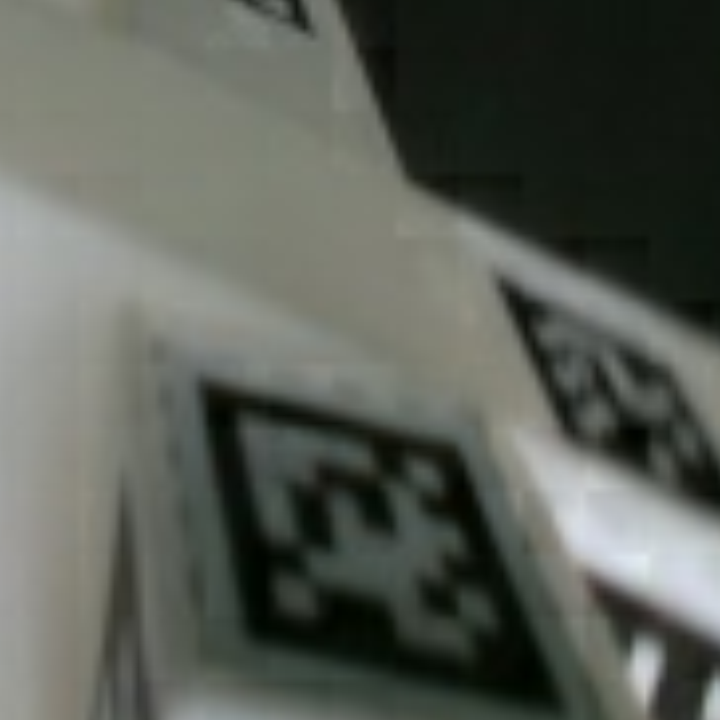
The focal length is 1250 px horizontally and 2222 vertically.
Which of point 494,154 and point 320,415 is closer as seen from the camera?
point 320,415

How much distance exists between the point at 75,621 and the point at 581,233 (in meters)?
0.133

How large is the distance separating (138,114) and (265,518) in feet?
0.124

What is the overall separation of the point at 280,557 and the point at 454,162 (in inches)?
5.30

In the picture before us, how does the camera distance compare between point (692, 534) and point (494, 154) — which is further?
point (494, 154)

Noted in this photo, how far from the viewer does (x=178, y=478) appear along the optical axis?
0.085 metres

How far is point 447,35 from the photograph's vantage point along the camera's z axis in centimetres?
20.6

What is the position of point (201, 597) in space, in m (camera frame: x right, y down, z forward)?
(-0.010, 0.008, 0.076)

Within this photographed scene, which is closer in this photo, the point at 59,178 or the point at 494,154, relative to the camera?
the point at 59,178

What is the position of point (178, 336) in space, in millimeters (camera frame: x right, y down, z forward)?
(-15, -1, 100)

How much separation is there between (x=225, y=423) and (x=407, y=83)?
12.0 centimetres

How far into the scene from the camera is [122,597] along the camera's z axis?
88 millimetres

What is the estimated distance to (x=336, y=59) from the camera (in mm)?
141

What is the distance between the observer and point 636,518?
0.107 metres

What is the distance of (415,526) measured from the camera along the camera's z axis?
0.090 metres

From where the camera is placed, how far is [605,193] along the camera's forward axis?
8.63 inches

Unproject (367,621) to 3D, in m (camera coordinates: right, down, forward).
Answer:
(0.000, 0.009, 0.080)

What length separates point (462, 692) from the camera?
78 mm

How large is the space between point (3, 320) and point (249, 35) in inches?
1.91

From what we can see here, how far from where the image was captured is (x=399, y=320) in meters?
0.112

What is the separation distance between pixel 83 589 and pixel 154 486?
0.023m
